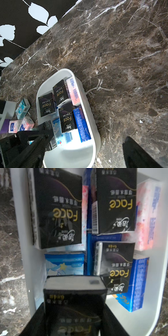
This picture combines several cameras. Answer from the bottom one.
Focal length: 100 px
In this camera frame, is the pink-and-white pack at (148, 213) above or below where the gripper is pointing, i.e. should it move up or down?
up
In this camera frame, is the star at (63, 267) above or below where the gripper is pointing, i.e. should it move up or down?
up
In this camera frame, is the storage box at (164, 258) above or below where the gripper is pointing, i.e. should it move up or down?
up
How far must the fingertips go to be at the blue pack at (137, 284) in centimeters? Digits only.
9.2
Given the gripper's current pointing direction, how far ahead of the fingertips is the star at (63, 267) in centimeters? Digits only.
4.1
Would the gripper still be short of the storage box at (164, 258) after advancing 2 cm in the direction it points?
Yes
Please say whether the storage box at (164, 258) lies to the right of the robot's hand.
Yes
